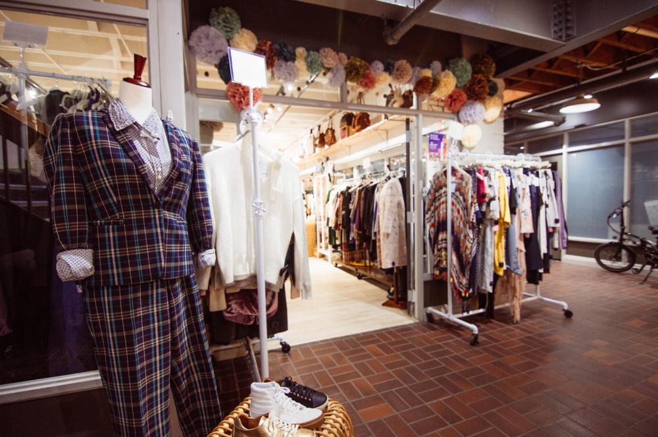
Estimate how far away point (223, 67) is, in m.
2.62
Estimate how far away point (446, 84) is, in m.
3.44
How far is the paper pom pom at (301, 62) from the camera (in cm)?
292.2
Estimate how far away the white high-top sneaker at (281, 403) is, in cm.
124.0
